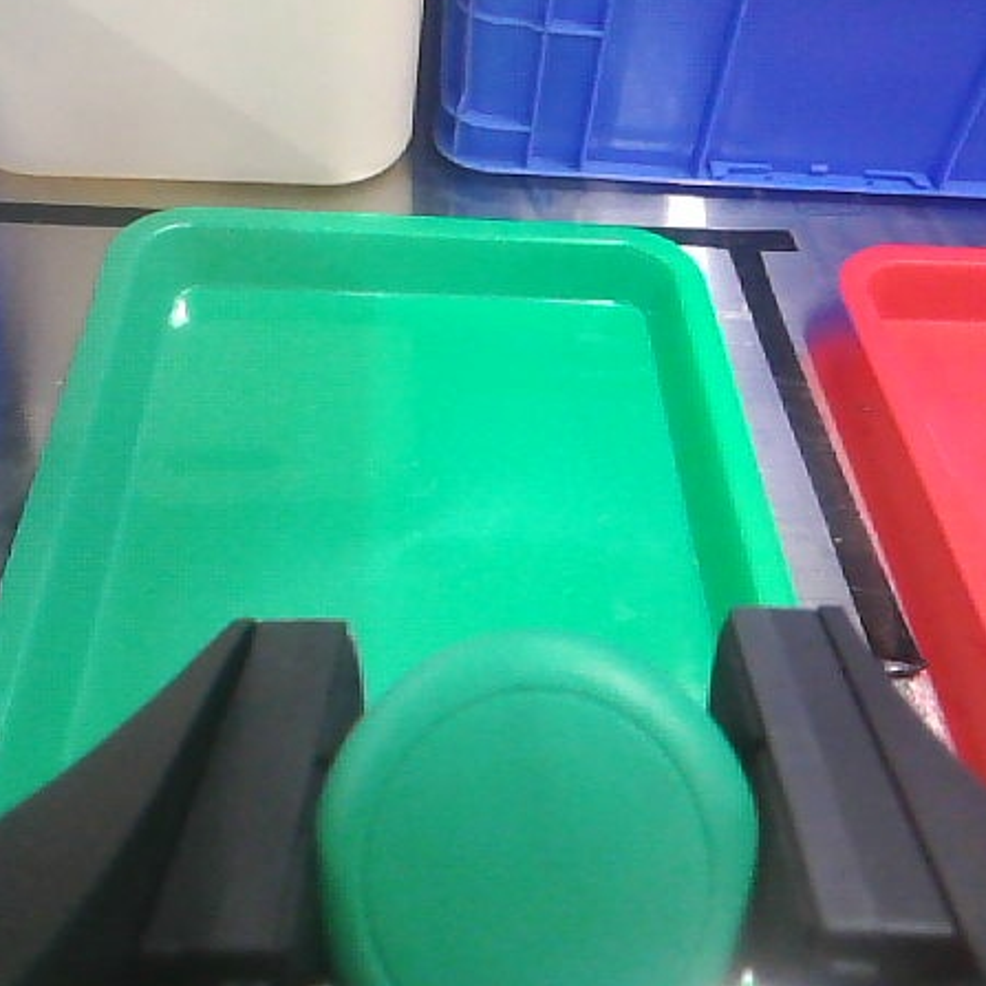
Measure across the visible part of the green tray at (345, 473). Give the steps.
Physical size ≈ 26.7 cm
Edges: (15, 540), (735, 394)
Size in pixels = sqrt((735 - 15)^2 + (540 - 394)^2) = 735 px
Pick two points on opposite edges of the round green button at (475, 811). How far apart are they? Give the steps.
Physical size ≈ 3.5 cm
Edges: (323, 811), (753, 811)
Size in pixels = 753 - 323 = 430 px
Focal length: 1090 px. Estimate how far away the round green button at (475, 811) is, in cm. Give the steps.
Depth = focal length * physical size / size in pixels = 1090 * 3.5 / 430 = 8.9 cm
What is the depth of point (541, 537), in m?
0.417
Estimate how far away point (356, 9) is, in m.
0.479
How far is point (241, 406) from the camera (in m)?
0.444
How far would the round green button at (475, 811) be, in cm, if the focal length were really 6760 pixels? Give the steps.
Depth = focal length * physical size / size in pixels = 6760 * 3.5 / 430 = 55.0 cm
